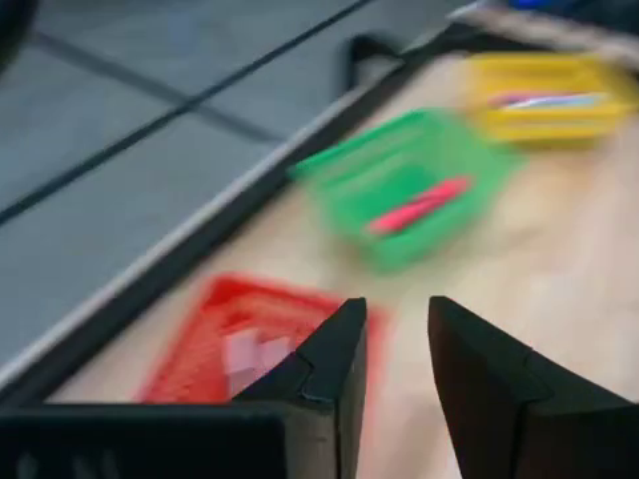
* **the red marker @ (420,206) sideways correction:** Right: 3.8 cm.
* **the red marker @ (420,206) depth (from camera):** 37.1 cm.
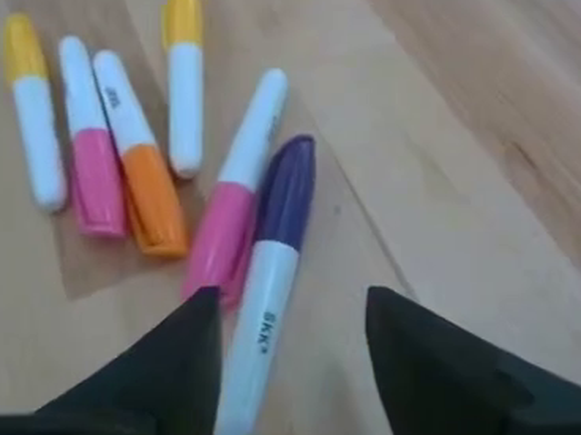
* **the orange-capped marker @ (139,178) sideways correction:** Left: 4.1 cm.
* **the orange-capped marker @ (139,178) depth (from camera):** 15.0 cm.
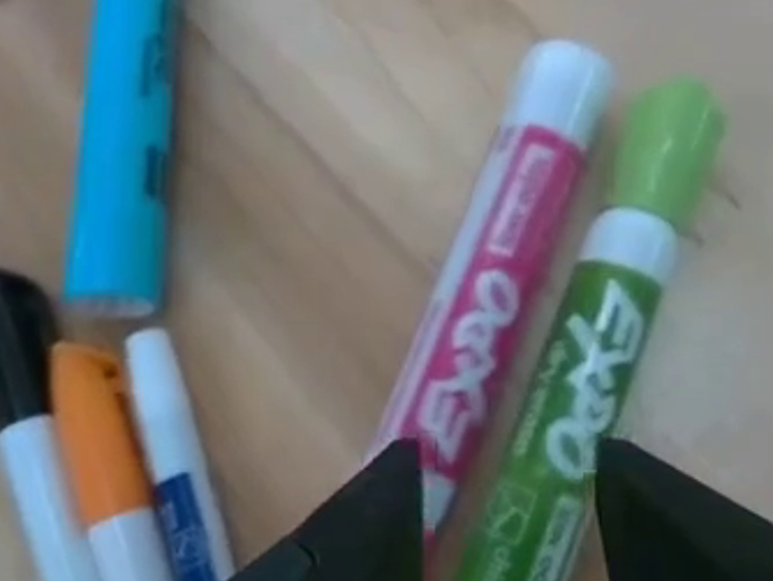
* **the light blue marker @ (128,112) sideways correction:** Left: 7.5 cm.
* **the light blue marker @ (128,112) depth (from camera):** 15.4 cm.
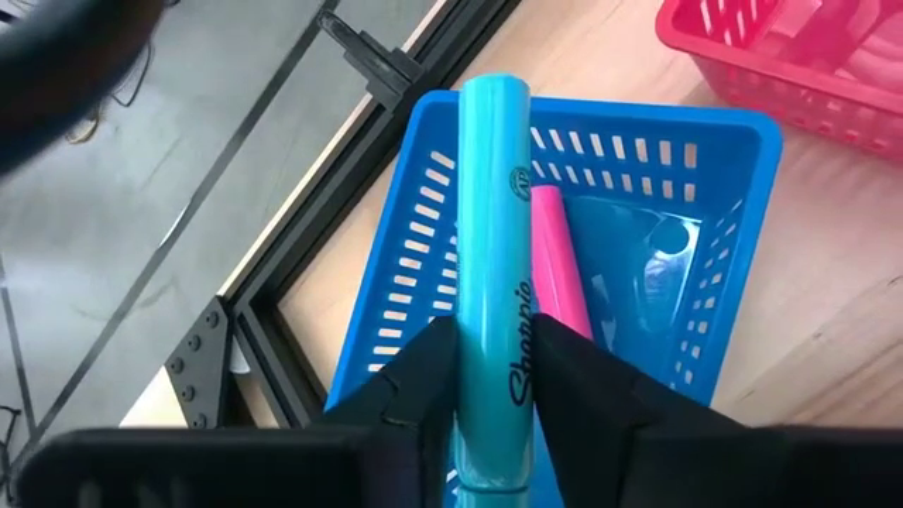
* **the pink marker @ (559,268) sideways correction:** Right: 2.7 cm.
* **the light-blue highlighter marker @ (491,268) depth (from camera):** 9.4 cm.
